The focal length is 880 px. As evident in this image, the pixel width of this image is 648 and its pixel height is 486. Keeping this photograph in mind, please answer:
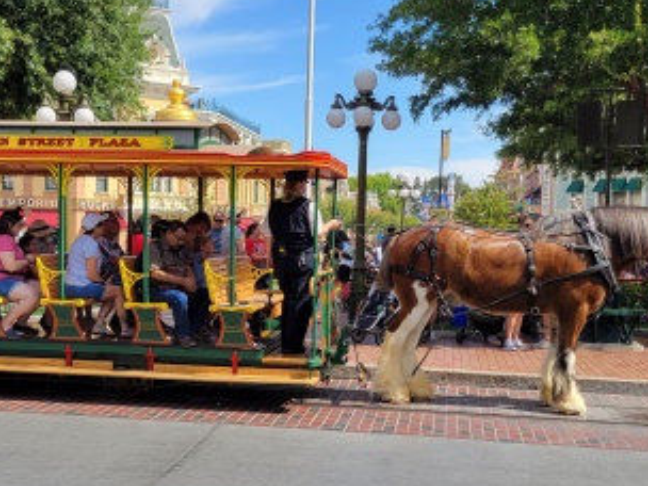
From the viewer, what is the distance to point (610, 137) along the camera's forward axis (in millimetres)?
13254

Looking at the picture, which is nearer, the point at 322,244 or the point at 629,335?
the point at 322,244

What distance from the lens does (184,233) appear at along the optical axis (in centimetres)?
1032

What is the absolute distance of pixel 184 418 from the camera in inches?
325

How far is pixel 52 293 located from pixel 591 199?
49.2 m

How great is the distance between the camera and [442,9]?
1645 cm

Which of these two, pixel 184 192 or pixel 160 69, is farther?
pixel 160 69

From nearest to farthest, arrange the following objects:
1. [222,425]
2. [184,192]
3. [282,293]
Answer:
[222,425]
[282,293]
[184,192]

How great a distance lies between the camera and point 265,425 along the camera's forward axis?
8.05 meters

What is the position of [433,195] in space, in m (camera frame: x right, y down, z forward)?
(8.57, -3.71, 69.54)

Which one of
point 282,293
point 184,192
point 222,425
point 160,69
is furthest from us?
point 160,69

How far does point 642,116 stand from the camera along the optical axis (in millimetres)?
13041

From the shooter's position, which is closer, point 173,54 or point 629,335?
point 629,335

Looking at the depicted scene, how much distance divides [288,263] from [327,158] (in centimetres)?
114

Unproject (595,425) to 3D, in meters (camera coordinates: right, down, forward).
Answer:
(2.64, 1.78, 8.53)

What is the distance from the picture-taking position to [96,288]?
371 inches

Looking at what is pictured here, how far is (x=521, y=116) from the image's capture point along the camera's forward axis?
1864 cm

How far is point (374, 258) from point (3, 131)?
967cm

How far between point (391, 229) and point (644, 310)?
256 inches

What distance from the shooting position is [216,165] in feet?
29.7

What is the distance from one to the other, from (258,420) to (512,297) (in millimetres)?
2925

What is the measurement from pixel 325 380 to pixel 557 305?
266 cm

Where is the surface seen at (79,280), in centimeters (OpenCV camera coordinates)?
(-265, 41, 949)
